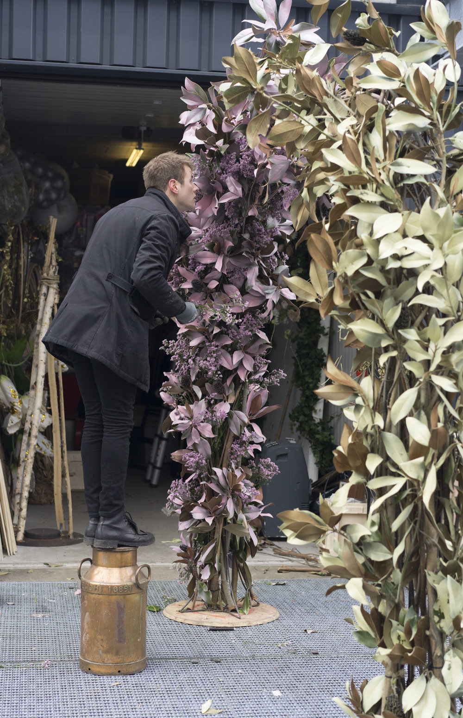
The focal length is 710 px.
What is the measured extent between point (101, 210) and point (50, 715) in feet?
19.6

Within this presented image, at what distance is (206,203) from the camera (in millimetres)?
3098

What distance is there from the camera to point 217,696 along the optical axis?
2408mm

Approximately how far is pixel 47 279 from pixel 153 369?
4591 millimetres

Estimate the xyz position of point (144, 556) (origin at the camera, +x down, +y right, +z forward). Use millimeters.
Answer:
(1243, -549, 4492)

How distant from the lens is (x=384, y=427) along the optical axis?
1405mm

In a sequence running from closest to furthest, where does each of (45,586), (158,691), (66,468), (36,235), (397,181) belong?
(397,181)
(158,691)
(45,586)
(66,468)
(36,235)

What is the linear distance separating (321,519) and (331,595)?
2.48 meters

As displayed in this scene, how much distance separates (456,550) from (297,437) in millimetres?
4946

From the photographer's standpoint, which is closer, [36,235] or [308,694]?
[308,694]

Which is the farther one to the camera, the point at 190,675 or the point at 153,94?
the point at 153,94

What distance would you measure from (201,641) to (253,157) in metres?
2.02

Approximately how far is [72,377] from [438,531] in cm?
730

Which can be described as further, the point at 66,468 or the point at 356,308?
the point at 66,468

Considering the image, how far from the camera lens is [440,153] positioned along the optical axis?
1.42 metres

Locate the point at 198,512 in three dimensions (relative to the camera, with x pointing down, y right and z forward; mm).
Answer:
(676, -146, 3145)

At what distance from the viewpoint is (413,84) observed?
1.34 meters

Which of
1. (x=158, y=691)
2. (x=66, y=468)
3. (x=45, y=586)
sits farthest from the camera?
(x=66, y=468)

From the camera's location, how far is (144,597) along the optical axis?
2.66 m

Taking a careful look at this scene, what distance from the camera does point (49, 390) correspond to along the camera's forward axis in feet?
18.4

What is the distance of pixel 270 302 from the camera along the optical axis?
3.17 m

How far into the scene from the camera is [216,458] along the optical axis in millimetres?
3275

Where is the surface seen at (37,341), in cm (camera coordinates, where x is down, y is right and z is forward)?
(-12, -133, 491)
